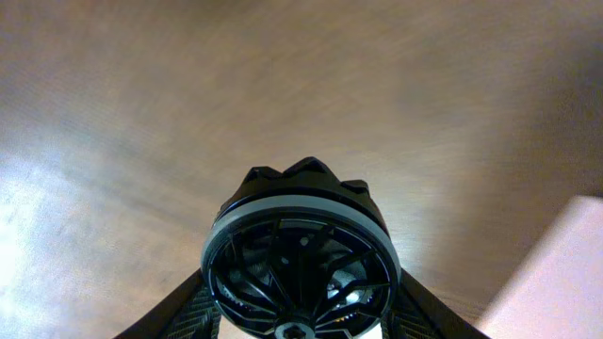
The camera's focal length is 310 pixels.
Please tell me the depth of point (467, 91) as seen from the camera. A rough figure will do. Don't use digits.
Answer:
Eighteen centimetres.
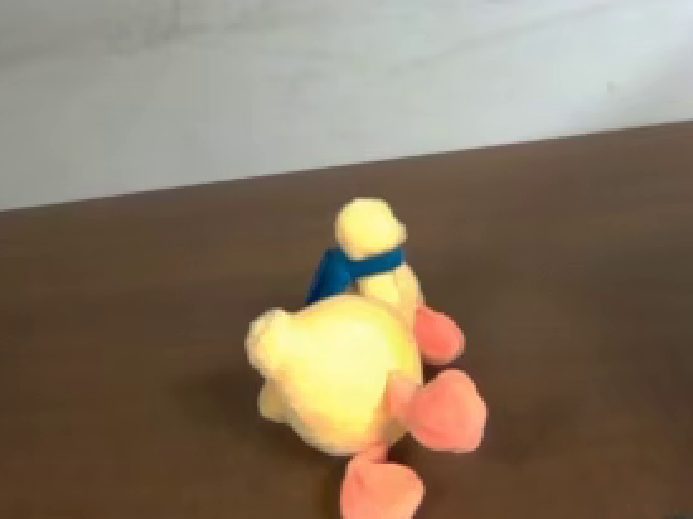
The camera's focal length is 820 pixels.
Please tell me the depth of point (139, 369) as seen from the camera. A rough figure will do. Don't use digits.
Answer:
Forty-three centimetres.
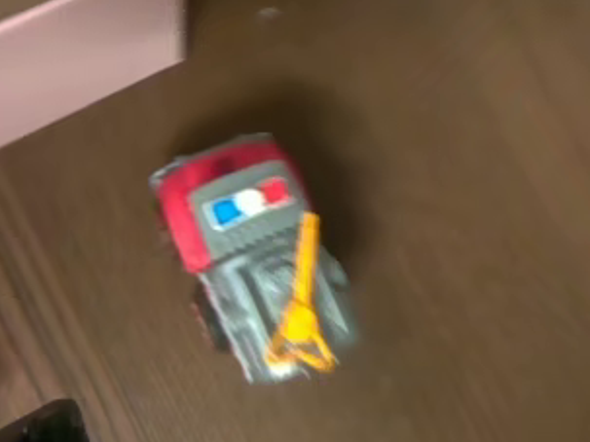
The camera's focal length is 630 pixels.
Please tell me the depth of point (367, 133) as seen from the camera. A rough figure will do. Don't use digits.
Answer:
Thirty-four centimetres.
